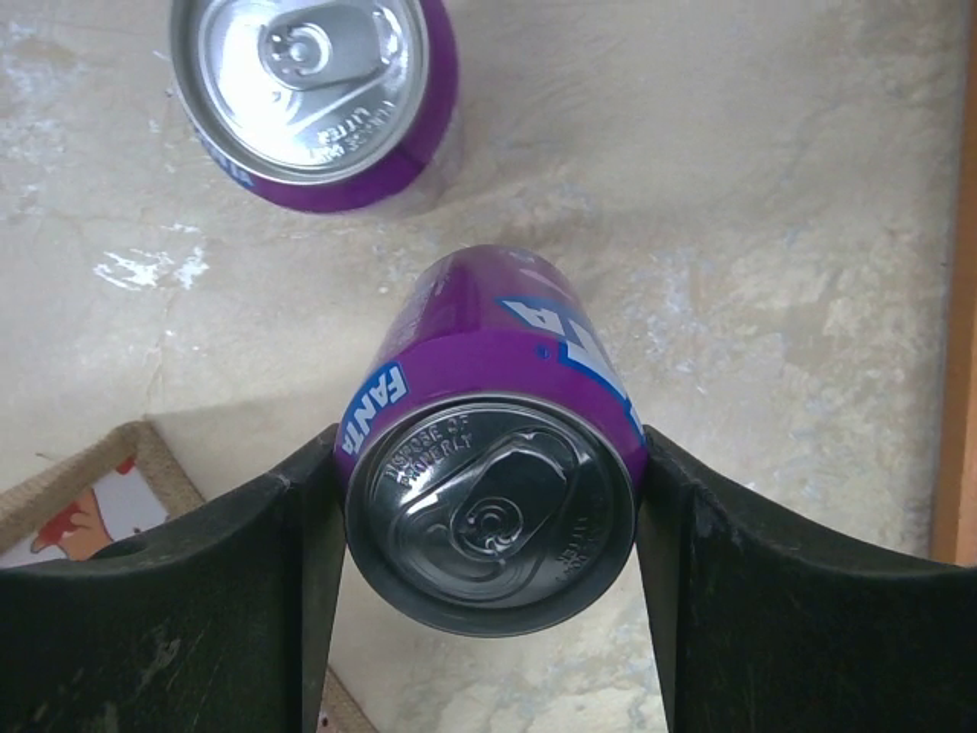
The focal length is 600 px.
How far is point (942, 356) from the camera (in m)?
0.26
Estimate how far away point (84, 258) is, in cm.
24.1
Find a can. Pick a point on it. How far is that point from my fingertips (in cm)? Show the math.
Where the fingertips would meet: at (494, 438), depth ≈ 15.0 cm
Can: at (493, 451), depth ≈ 10.8 cm
Forward = object depth − fingertip depth = 10.8 − 15.0 = -4.2 cm
Right of the fingertips ≈ 0.0 cm
Down from the fingertips ≈ -0.2 cm
Straight-line distance = √(forward² + right² + down²) = √((-4.2)² + 0.0² + (-0.2)²) = 4.2 cm
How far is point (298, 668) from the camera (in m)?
0.10
